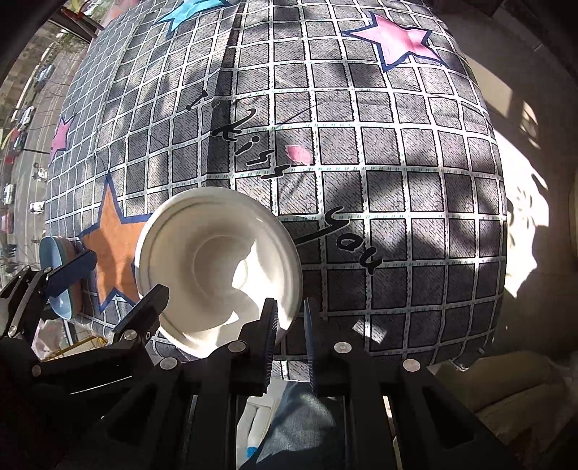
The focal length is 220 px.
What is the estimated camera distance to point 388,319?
0.187 m

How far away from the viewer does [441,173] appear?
0.556 feet

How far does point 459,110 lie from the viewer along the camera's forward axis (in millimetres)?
153

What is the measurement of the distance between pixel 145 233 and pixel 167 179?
0.087m

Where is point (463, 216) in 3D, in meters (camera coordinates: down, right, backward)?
(-0.028, 0.168, -0.169)

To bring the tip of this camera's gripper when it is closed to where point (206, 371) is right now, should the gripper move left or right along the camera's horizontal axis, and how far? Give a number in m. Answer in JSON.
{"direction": "left", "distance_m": 0.029}

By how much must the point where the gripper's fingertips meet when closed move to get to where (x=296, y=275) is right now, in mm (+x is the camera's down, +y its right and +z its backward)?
(-16, 2, -17)

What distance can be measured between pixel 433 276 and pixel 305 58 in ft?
0.862

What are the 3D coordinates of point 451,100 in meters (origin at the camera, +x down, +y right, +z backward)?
(-0.155, 0.171, -0.153)

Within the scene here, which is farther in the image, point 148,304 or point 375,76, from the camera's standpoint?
point 375,76

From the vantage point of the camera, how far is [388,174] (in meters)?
0.181

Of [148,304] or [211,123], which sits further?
[211,123]

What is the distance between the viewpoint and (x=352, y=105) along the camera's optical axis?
17.9cm

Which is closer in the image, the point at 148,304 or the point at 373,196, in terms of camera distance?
the point at 148,304

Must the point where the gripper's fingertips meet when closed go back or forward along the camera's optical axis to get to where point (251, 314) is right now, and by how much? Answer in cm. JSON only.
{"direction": "forward", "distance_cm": 5.8}

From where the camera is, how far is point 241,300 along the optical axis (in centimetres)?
19.3

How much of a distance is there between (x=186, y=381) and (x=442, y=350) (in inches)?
9.40

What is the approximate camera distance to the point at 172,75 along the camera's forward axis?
19.7 cm

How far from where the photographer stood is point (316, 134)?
0.610ft

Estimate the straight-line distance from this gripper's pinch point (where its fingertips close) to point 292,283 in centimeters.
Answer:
2.0

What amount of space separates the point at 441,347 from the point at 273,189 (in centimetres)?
23.6

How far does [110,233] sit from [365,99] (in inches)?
13.45

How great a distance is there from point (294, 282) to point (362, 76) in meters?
0.215

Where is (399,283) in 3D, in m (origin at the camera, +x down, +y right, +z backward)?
(0.036, 0.099, -0.184)

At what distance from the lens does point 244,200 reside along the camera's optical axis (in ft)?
0.476
